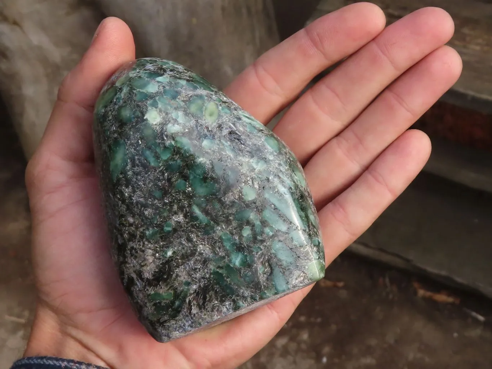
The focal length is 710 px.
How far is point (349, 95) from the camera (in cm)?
33.4
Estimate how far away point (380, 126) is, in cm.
32.5
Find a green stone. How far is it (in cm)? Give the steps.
Position in the image: (198, 201)
Endpoints: (131, 64), (253, 308)
Size in pixels = sqrt((253 - 131)^2 + (308 - 64)^2) = 273 px
Real size ≈ 10.3 cm
Depth = focal length * real size / size in pixels = 710 * 10.3 / 273 = 26.8 cm
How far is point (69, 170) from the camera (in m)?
0.302
